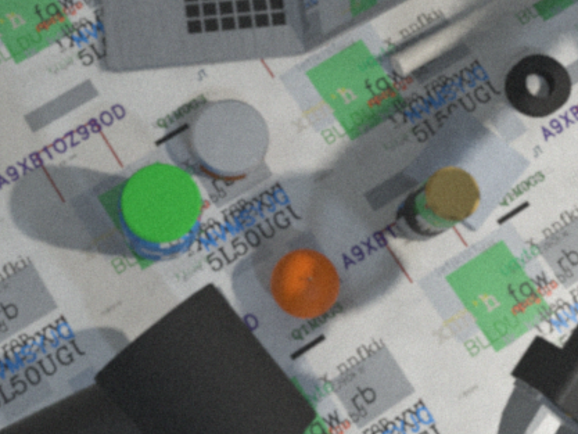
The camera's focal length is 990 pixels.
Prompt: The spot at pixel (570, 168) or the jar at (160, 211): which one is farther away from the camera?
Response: the spot at pixel (570, 168)

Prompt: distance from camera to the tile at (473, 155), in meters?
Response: about 1.098 m

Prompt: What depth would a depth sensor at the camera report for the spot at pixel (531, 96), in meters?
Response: about 1.109 m

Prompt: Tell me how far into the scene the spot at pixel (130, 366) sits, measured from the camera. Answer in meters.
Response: about 0.485 m

